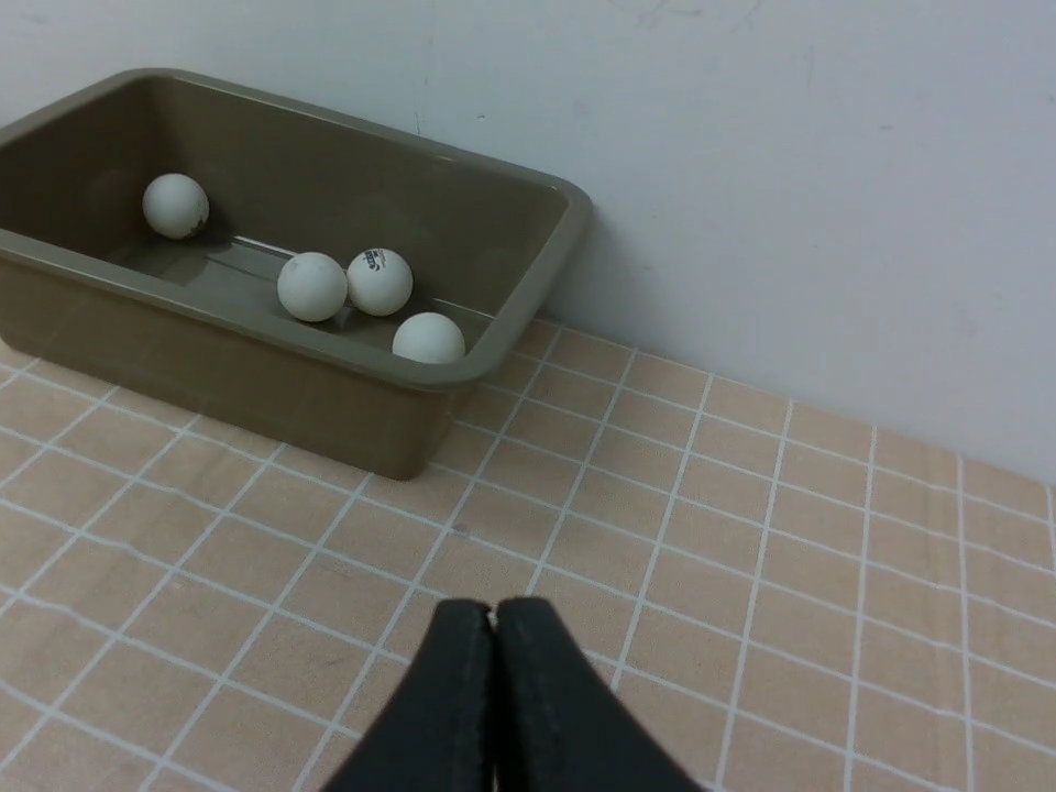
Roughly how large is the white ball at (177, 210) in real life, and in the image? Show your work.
True size ~ 4.0 cm
Edges: (160, 176), (190, 236)
Size in pixels = sqrt((190 - 160)**2 + (236 - 176)**2) = 67 px
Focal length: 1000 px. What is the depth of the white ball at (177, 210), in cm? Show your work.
Distance = focal length * true size / size in pixels = 1000 * 4.0 / 67 = 59.7 cm
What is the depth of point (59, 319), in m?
0.489
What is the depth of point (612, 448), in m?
0.538
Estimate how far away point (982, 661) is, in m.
0.455
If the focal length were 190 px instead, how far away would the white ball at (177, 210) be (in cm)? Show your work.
Distance = focal length * true size / size in pixels = 190 * 4.0 / 67 = 11.3 cm
